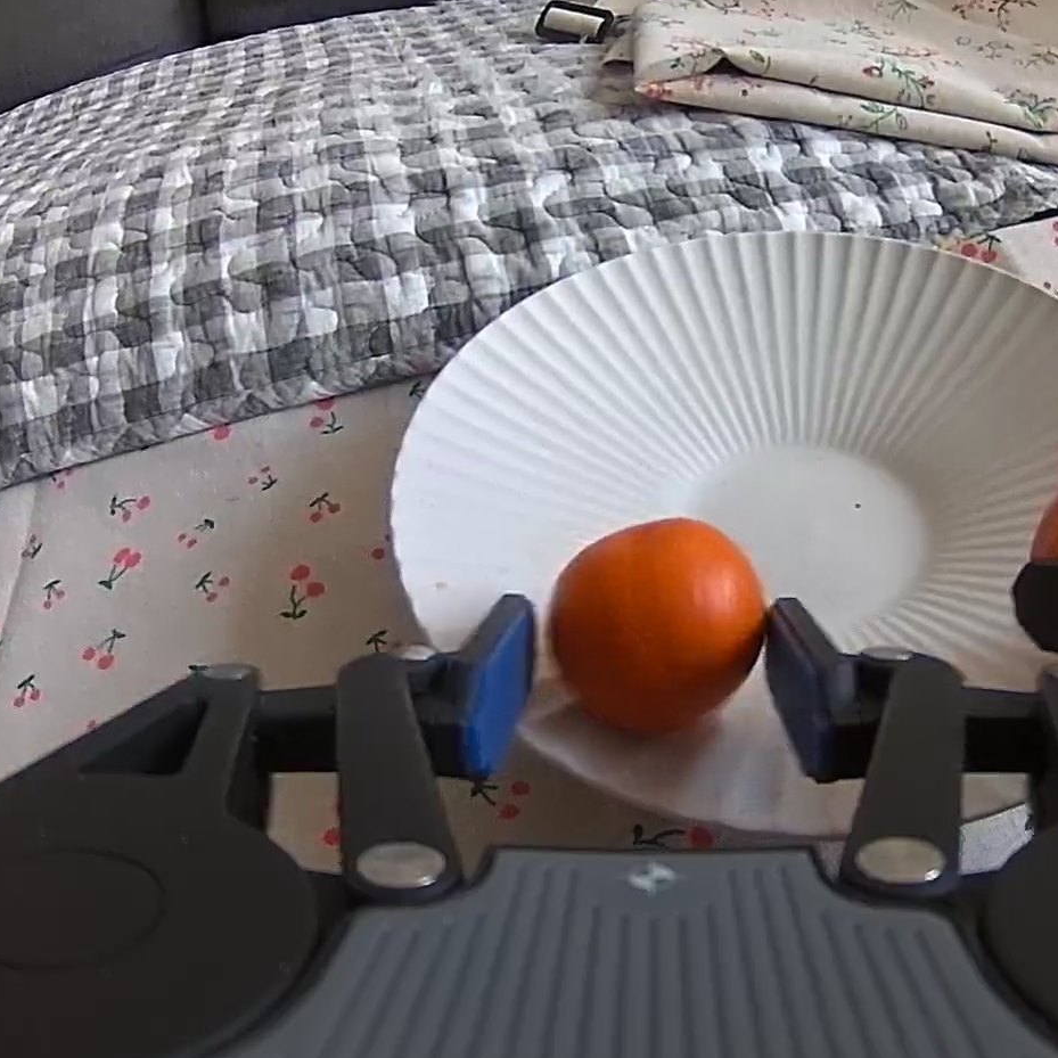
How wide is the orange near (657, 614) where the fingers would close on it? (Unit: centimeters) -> 3.6cm.
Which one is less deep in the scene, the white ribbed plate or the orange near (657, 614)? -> The orange.
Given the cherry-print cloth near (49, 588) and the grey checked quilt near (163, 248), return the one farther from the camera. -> The grey checked quilt.
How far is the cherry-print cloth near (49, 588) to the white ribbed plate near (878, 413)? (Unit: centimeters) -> 28.3cm.
